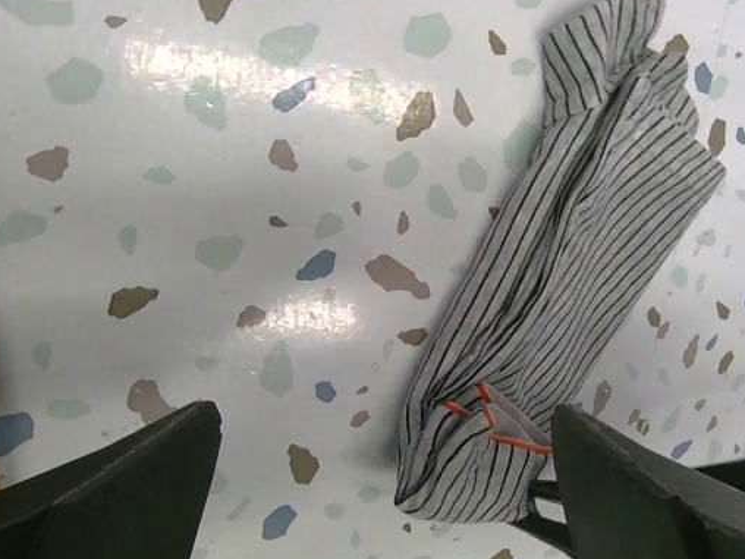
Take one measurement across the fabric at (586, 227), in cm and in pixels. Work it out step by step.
Physical size ≈ 21.1 cm
Edge pixels: (474, 521), (654, 53)
Size in pixels = √((654 - 474)² + (521 - 53)²) = 501 px
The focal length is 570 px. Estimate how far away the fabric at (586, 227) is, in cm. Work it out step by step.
Distance from the camera = focal length × physical size / size in pixels = 570 × 21.1 / 501 = 24.0 cm
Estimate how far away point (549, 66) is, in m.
0.23
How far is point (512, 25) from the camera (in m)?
0.22
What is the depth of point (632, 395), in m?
0.32
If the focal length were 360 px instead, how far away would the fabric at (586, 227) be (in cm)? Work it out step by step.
Distance from the camera = focal length × physical size / size in pixels = 360 × 21.1 / 501 = 15.2 cm
